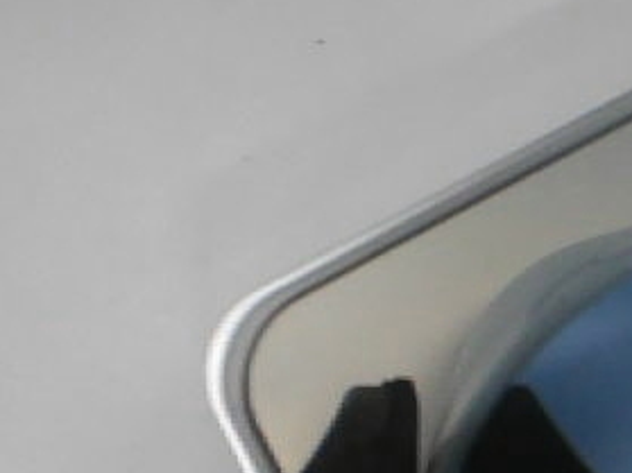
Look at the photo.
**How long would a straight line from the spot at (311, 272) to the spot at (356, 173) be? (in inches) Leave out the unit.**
1.8

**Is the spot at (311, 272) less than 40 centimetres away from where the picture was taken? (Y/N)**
Y

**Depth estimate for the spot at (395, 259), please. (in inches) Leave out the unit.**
9.4

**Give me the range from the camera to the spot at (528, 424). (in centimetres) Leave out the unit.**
10.8

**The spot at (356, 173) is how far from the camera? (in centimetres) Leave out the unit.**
27.8

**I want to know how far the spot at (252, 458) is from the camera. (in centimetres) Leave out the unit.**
26.4

